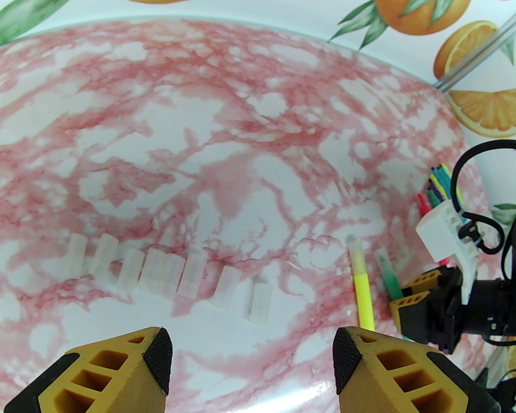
Would the centre of the photo get closer to the pen cap at x=353, y=245 if the pen cap at x=353, y=245 were nudged slightly leftward?
Answer: Yes.
Which direction, right or left, would you tug the yellow pen at x=364, y=303 to get it farther from the middle of the image?
Answer: Right.
If the gripper was sweeping leftward in the camera view to line up with the pen cap at x=353, y=245 and stopped now, which describes its error, overshot or stopped short?
Answer: Overshot.
With pixel x growing to the right, is the gripper's x-coordinate larger or smaller than the yellow marker at x=432, y=177's in the camera image?
Answer: Smaller.
If the yellow marker at x=432, y=177 were moved to exactly where the yellow pen at x=364, y=303 is, would it look smaller in the photo?
Answer: No.
Moving the yellow pen at x=364, y=303 and the yellow marker at x=432, y=177 only sideways so that one eclipses the other as seen from the camera, which gets eclipsed, the yellow marker at x=432, y=177 or the yellow pen at x=364, y=303?
Answer: The yellow marker.
